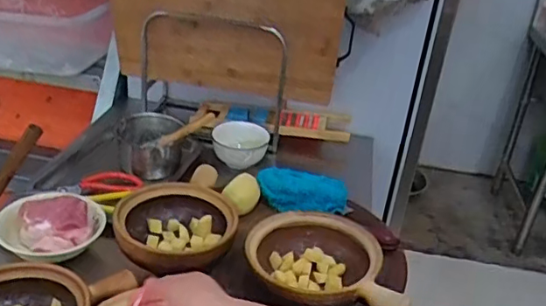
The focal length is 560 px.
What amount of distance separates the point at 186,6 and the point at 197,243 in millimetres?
503

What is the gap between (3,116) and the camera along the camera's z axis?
1.490m

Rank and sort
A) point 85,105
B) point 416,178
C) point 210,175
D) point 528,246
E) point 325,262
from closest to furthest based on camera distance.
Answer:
point 325,262 → point 210,175 → point 85,105 → point 528,246 → point 416,178

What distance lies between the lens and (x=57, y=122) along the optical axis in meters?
1.514

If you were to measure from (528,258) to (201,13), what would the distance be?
2.083 metres

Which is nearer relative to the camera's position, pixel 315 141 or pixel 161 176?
pixel 161 176

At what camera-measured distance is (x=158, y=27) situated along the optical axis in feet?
3.571

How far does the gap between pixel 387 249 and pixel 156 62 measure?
633mm

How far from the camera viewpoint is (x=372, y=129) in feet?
6.273

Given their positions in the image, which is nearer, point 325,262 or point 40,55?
point 325,262

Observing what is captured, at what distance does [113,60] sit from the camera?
1.248m

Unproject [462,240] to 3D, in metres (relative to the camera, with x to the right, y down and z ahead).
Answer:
(0.865, 0.402, 2.575)

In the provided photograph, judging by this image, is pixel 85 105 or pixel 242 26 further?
pixel 85 105

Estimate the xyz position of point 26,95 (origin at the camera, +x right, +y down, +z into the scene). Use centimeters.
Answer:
(-65.0, -15.1, 148.5)

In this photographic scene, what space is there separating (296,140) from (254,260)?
1.823 feet

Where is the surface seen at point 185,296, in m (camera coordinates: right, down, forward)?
(-0.086, 0.141, 0.553)

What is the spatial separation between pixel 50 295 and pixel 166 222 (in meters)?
0.190

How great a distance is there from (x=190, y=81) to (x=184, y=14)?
0.167 metres

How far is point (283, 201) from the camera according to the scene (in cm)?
92.7

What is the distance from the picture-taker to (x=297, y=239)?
797mm

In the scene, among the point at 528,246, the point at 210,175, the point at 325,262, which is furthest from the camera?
the point at 528,246

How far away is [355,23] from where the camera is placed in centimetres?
106.1

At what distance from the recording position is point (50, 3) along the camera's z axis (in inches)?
57.31
